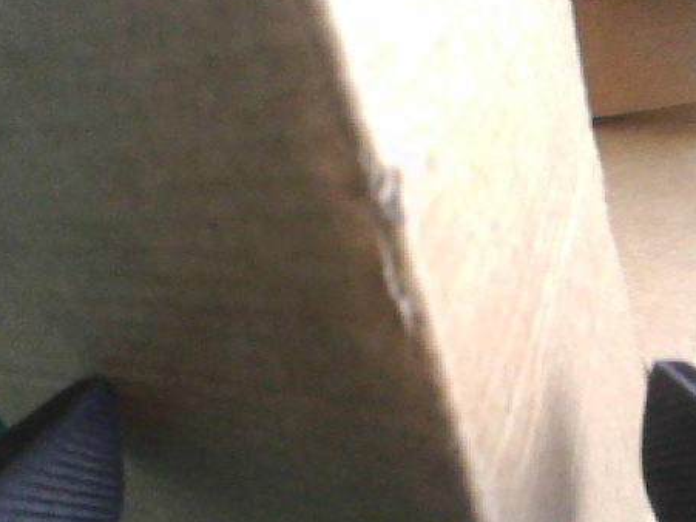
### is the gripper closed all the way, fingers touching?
No, the fingers are wide apart.

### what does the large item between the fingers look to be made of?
brown cardboard, by the look of it

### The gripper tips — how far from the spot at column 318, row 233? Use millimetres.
Distance is 51 mm.

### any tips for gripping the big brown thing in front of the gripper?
grip gently, avoid the scuffed edge

